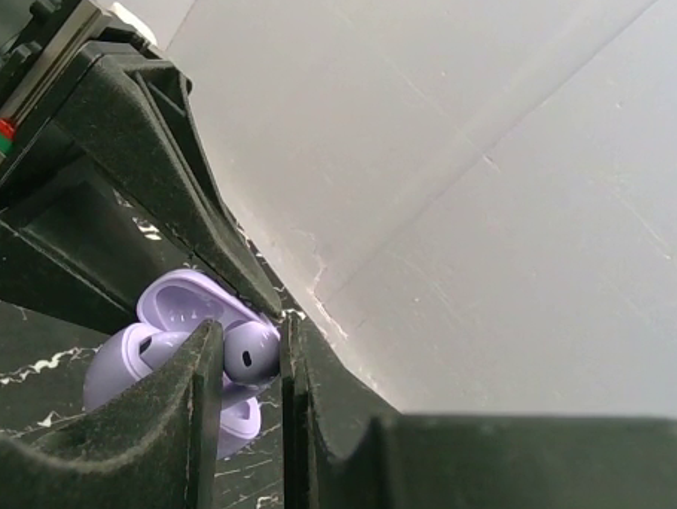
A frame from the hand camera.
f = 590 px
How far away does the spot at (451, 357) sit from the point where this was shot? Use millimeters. 578
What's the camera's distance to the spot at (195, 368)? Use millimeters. 102
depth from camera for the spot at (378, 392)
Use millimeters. 610
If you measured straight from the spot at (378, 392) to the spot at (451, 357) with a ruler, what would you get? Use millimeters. 86
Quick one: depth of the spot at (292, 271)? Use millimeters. 660
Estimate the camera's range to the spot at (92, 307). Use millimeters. 158
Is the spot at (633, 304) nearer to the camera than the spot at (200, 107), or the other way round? spot at (633, 304)
